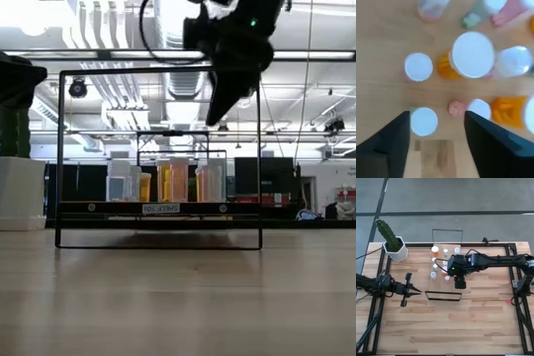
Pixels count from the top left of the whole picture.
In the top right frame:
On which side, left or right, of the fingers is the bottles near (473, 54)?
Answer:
right
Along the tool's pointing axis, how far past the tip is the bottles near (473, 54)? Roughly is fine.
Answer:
roughly 0.06 metres
